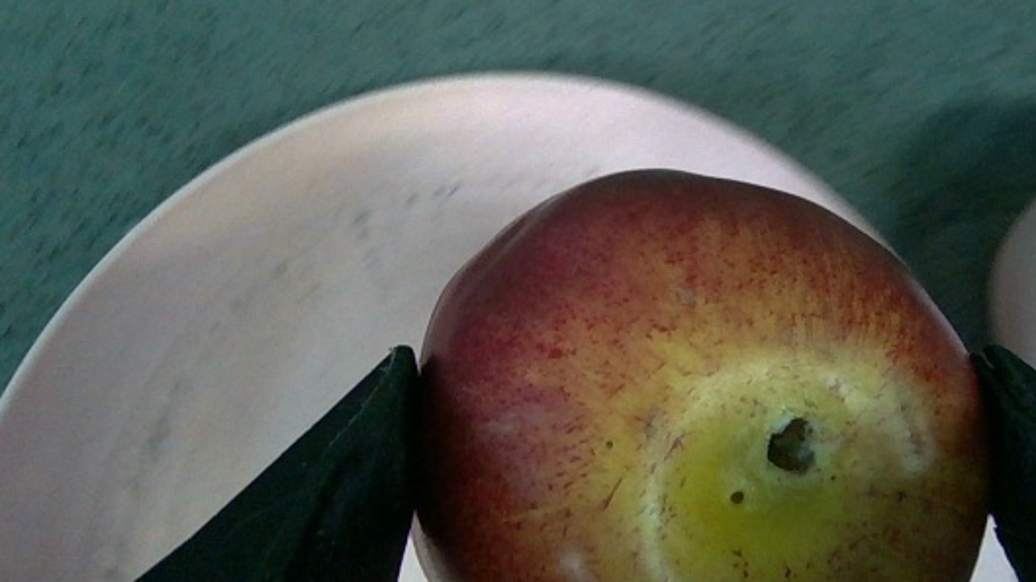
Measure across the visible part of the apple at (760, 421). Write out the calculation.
Actual size ≈ 6.7 cm
Edges: (423, 421), (984, 421)
Size in the image = 984 - 423 = 561 px
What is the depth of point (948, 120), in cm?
25.6
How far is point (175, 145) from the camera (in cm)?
20.9
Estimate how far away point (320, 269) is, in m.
0.198
